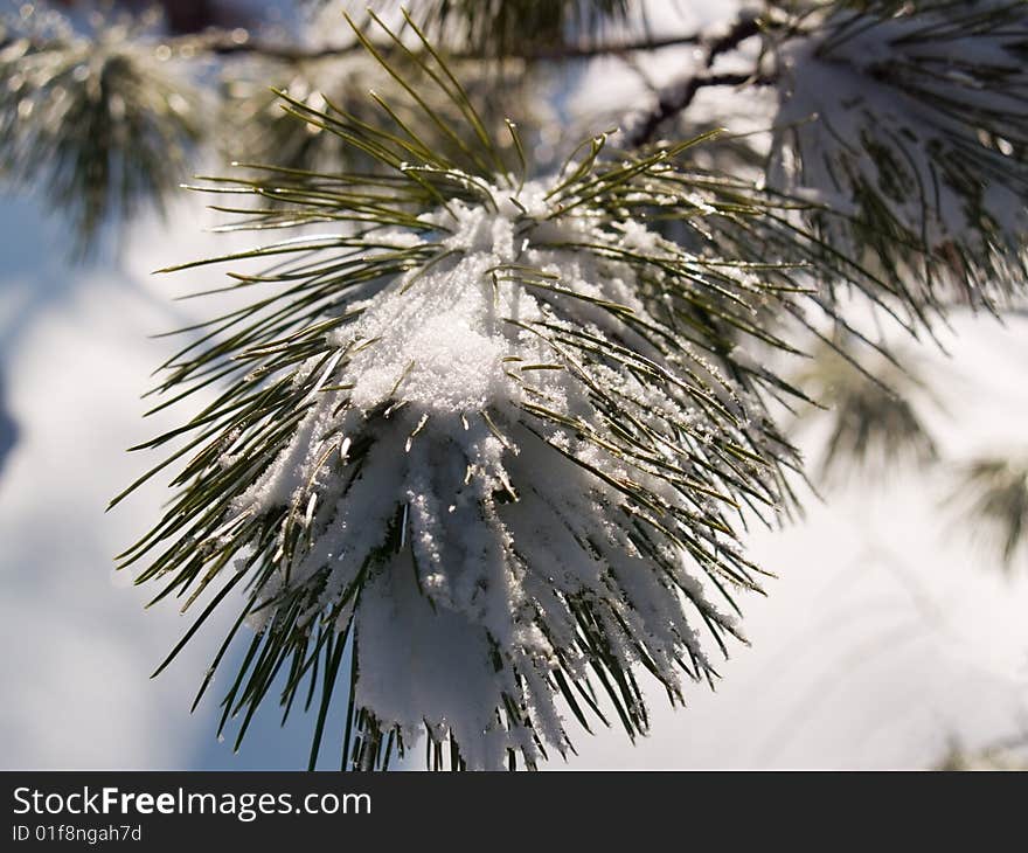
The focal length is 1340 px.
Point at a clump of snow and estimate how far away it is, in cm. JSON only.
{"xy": [495, 483], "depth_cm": 23.7}
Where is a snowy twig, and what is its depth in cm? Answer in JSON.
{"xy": [699, 82], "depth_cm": 35.7}
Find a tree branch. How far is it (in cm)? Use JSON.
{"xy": [318, 54], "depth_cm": 55.0}
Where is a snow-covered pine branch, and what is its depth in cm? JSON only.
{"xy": [480, 437], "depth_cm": 24.0}
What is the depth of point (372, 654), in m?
0.237
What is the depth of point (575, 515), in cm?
24.6
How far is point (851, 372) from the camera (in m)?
0.709
